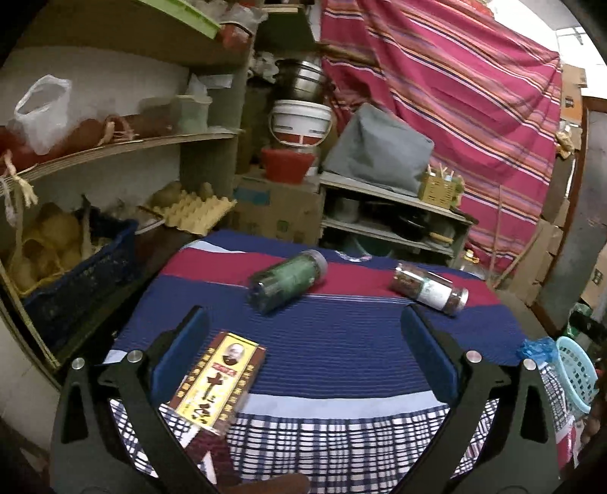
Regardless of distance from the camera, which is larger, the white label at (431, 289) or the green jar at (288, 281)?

The green jar.

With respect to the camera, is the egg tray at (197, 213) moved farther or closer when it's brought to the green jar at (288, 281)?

Closer.

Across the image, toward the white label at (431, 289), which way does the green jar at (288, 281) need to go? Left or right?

Right.

